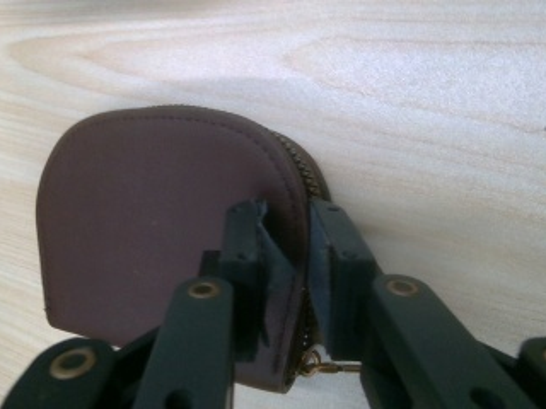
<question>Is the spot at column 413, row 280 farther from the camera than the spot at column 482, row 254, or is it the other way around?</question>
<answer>the spot at column 482, row 254</answer>
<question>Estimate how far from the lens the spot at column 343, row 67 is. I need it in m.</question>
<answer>0.125m</answer>
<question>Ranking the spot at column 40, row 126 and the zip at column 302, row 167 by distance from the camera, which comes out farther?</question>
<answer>the spot at column 40, row 126</answer>
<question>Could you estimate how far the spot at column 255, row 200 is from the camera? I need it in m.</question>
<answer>0.097m</answer>
